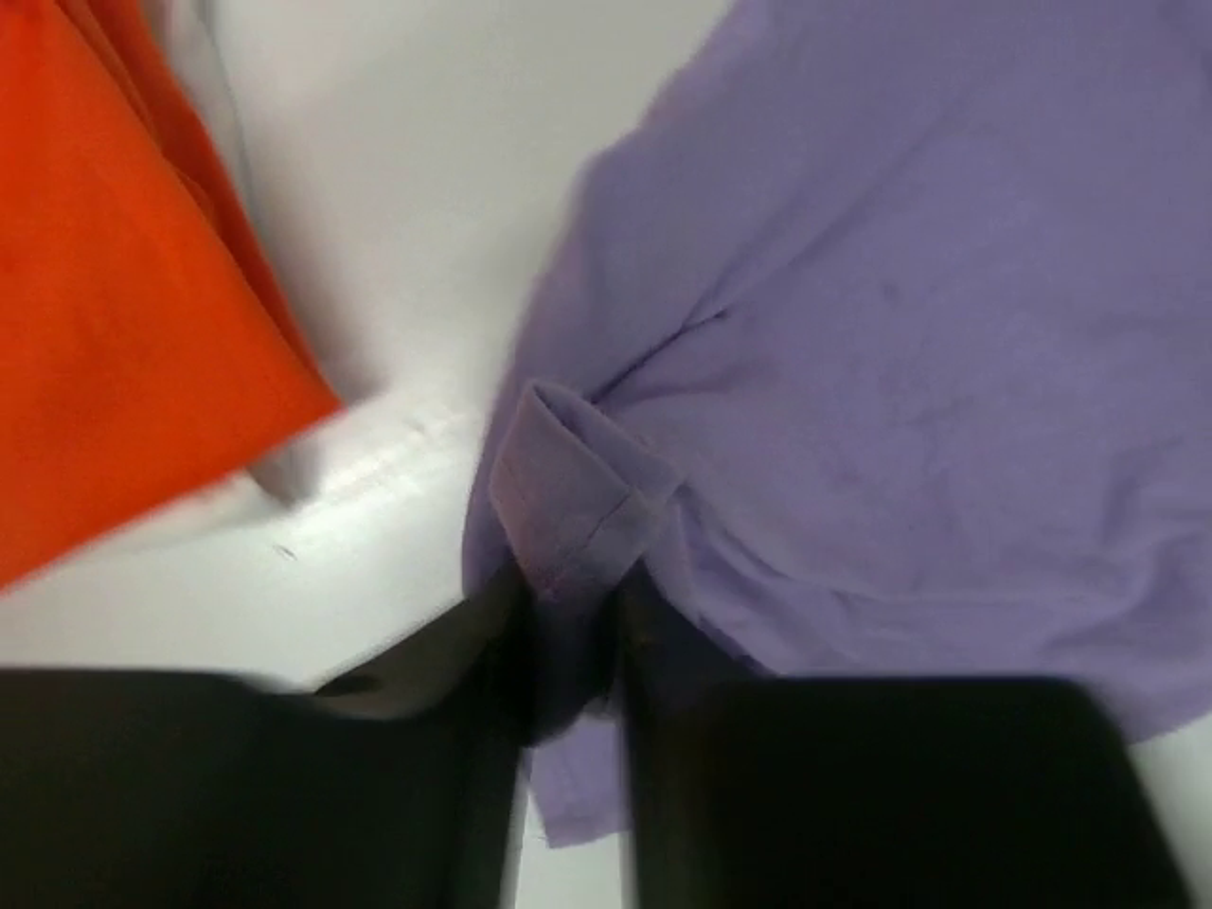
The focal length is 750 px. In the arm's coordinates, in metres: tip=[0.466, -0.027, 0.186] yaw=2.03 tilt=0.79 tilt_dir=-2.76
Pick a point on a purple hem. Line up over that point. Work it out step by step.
Purple hem: pixel (569, 502)
Where the gripper would land: (575, 544)
Offset right in the image ≈ -0.002 m
Offset up in the image ≈ 0.012 m
Image right, in the arm's axes = (cos(yaw), sin(yaw)) = (cos(2.03), sin(2.03)) = (-0.443, 0.896)
Image up, in the arm's axes = (-sin(yaw), cos(yaw)) = (-0.896, -0.443)
Move = offset right × image right + offset up × image up = -0.002 × (-0.443, 0.896) + 0.012 × (-0.896, -0.443) = (-0.010, -0.007) m
Target = tip + move = (0.466, -0.027) + (-0.010, -0.007) = (0.456, -0.034) m
Length of the move = √((-0.010)² + (-0.007)²) = 0.012 m
Lined up before the move (within 0.02 m)? 0.012 < 0.02, so yes
